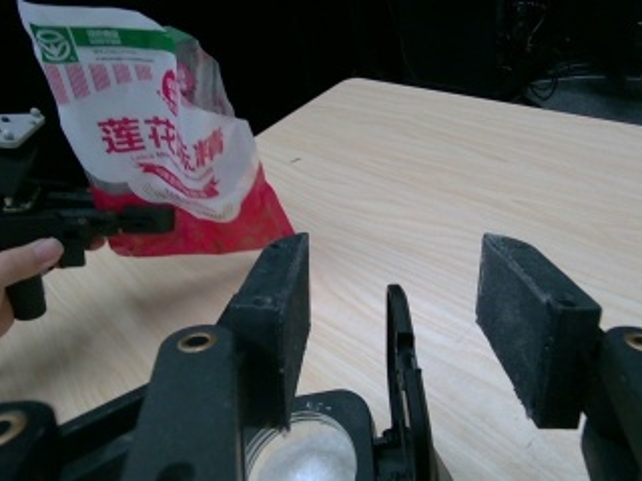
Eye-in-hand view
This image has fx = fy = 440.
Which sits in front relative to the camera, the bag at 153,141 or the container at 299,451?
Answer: container
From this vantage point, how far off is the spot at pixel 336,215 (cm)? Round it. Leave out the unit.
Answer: 45
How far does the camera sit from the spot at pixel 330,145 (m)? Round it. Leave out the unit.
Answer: 0.56
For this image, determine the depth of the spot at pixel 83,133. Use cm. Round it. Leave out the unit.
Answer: 29
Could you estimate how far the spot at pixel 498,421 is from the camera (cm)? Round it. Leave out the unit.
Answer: 26
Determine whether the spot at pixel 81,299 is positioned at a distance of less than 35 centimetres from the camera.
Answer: No.
